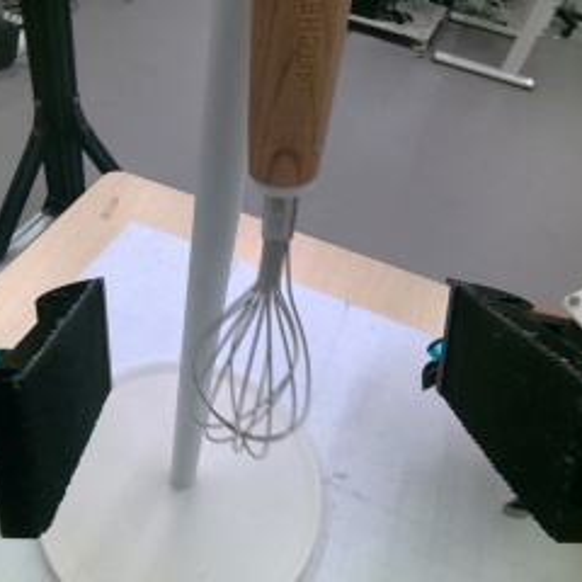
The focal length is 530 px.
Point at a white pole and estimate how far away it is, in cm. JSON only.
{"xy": [224, 129], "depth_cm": 18.3}
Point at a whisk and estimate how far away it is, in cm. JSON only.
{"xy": [255, 394], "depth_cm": 44.0}
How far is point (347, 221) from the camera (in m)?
1.603
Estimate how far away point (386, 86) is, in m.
2.285
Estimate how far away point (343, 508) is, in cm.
39.9
